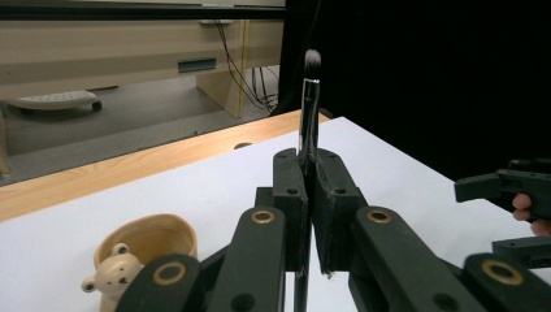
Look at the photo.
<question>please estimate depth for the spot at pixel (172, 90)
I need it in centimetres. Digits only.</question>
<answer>205.1</answer>
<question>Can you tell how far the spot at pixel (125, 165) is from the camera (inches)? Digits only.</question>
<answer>17.8</answer>
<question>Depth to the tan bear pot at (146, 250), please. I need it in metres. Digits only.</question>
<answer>0.259</answer>
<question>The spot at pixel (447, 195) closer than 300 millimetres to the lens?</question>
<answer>Nope.</answer>
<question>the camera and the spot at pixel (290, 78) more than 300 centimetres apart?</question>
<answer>Nope.</answer>
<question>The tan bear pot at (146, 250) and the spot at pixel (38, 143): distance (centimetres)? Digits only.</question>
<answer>154.8</answer>
